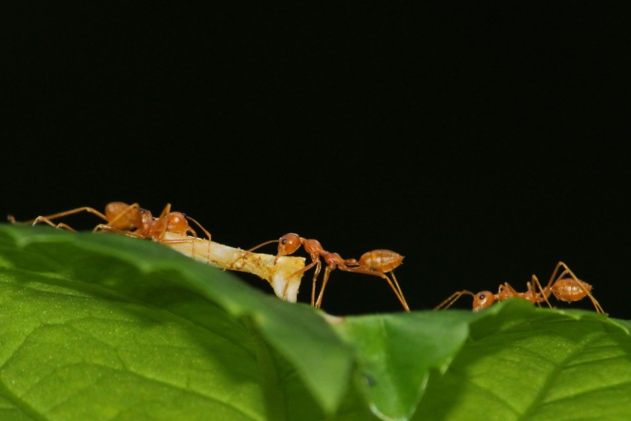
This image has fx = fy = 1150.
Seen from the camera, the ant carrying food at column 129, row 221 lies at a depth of 3 in.
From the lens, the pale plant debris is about 3 in away.
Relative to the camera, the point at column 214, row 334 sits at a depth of 2 in.
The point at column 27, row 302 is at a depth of 2 in.
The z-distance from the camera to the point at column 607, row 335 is 2 in.
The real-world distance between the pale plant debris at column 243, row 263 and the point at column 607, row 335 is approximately 1 in.
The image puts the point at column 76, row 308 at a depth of 2 in.
